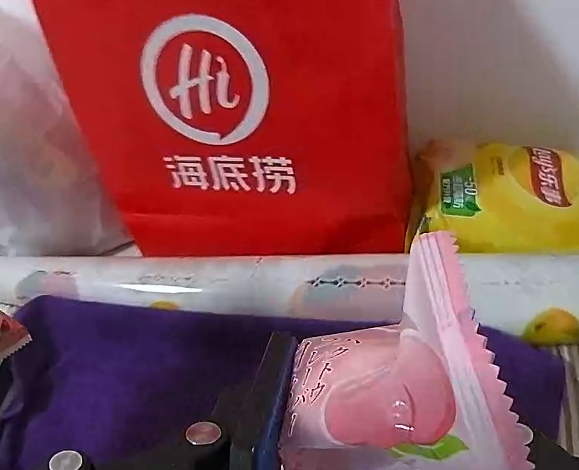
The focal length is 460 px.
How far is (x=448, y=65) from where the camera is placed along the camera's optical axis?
334 mm

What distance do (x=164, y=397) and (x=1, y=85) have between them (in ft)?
0.888

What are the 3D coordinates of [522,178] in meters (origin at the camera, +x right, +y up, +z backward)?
(0.167, 0.041, -0.300)

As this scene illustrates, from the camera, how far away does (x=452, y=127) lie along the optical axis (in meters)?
0.366

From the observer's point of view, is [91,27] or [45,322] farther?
[45,322]

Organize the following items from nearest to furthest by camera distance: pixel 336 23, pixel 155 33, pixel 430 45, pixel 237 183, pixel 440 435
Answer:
1. pixel 440 435
2. pixel 336 23
3. pixel 155 33
4. pixel 237 183
5. pixel 430 45

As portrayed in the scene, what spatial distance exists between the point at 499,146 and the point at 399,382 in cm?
30.0

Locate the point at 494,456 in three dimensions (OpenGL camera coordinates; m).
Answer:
(0.031, -0.035, -0.061)

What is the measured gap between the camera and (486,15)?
0.978ft

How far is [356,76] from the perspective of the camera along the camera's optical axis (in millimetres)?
225

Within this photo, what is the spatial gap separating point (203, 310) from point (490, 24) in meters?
0.293

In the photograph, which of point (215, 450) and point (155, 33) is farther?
point (155, 33)

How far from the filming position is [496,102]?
0.342 meters

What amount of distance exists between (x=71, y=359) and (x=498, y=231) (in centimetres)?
31.5

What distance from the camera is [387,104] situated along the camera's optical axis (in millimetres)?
232

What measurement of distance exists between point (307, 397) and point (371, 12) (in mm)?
177

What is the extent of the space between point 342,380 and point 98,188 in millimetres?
348

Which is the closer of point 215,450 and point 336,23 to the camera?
point 215,450

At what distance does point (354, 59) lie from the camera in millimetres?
218

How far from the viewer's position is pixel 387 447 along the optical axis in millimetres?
79

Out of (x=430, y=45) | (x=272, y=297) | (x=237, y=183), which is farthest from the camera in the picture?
(x=430, y=45)

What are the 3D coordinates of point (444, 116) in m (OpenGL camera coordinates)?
(0.128, 0.100, -0.362)

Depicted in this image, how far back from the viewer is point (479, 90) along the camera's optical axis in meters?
0.339
